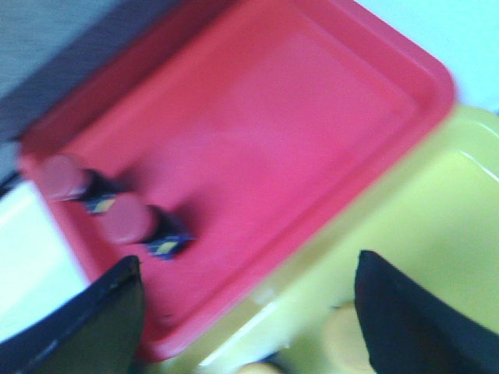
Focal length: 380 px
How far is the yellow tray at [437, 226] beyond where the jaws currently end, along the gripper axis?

6.3 in

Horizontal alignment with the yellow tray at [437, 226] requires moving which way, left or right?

Right

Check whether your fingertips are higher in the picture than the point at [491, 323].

Yes

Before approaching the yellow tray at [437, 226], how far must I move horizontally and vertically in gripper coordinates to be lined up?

Right 5.4 in / down 2.5 in

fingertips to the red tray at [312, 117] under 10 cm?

No

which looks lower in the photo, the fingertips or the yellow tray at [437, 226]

The fingertips

